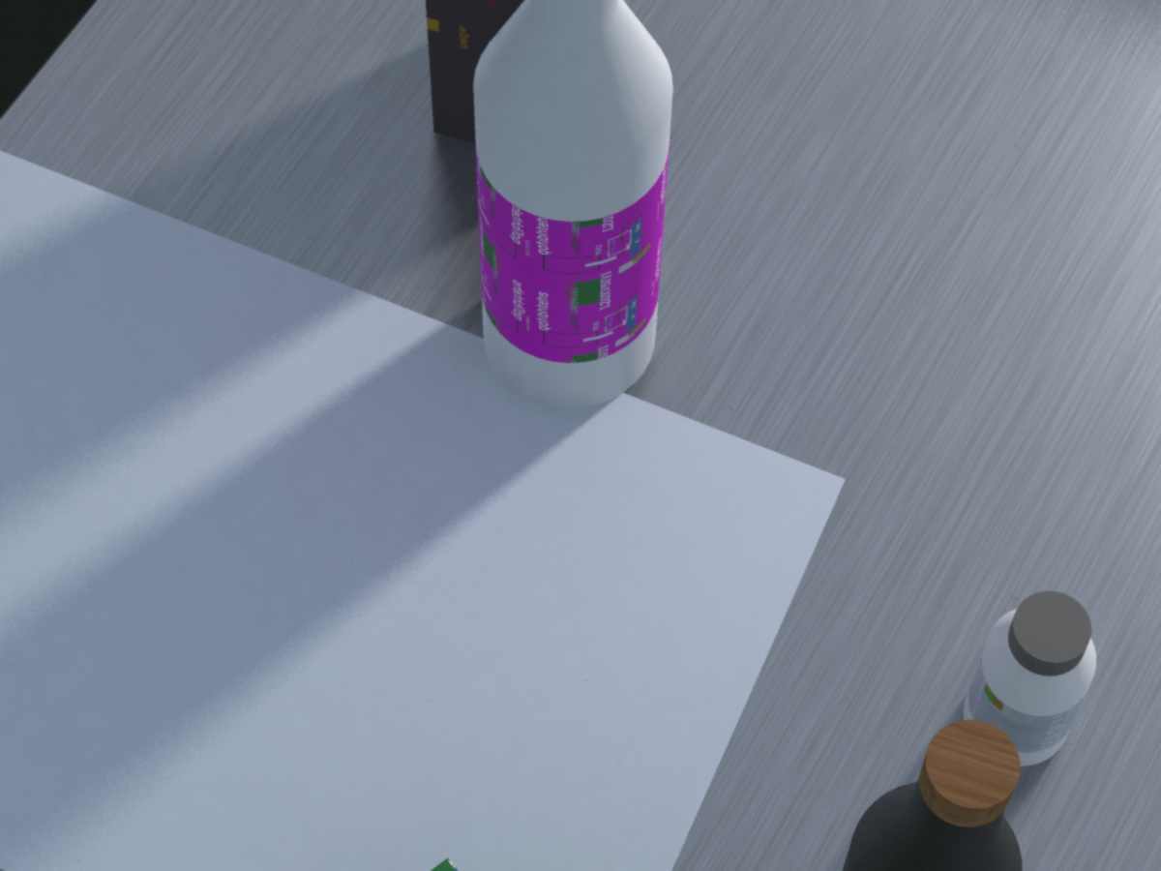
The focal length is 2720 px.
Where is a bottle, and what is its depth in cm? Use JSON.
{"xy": [1034, 674], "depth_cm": 104.4}
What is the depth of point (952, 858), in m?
0.894
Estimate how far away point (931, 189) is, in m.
1.240
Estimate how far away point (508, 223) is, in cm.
106.8
